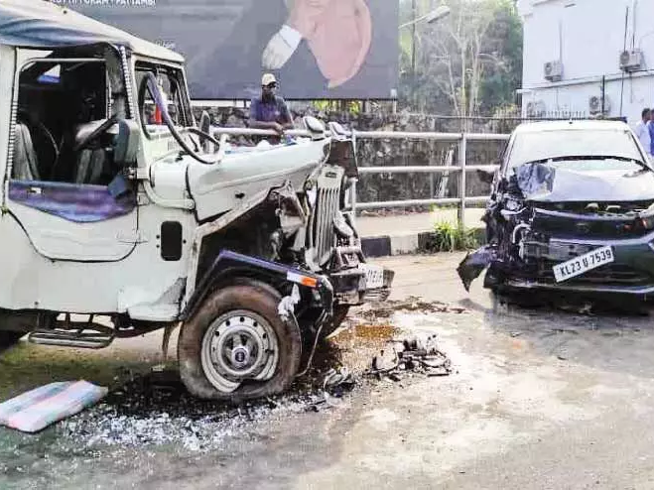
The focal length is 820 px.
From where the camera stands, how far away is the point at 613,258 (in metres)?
6.86

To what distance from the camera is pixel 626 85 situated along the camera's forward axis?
24.7 meters

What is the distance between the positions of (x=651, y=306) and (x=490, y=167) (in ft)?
8.32

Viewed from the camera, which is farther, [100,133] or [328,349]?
[328,349]

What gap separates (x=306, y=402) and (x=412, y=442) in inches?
31.8

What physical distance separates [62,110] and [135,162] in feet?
4.14

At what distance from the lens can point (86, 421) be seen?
4544 millimetres

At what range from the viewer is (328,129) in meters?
5.53

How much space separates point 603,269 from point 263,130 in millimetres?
4528

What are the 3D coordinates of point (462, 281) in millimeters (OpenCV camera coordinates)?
(1278, 341, 7778)

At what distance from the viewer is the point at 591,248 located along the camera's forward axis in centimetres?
689

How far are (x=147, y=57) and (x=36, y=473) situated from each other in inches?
106

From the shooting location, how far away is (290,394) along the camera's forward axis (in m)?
4.93

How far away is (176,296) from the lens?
4.81m

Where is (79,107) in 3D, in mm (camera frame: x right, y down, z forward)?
(-1715, -954, 5689)

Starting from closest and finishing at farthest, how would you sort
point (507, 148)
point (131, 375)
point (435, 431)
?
1. point (435, 431)
2. point (131, 375)
3. point (507, 148)

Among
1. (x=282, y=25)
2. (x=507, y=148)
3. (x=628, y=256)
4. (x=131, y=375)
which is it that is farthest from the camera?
(x=282, y=25)

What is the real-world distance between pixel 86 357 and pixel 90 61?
2.07 m

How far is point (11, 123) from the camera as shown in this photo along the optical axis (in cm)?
469

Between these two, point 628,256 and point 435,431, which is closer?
point 435,431

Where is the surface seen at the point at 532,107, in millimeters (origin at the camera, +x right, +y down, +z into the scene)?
(7154, -4788, 28872)

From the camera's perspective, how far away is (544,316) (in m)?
7.15

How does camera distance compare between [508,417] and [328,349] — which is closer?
[508,417]
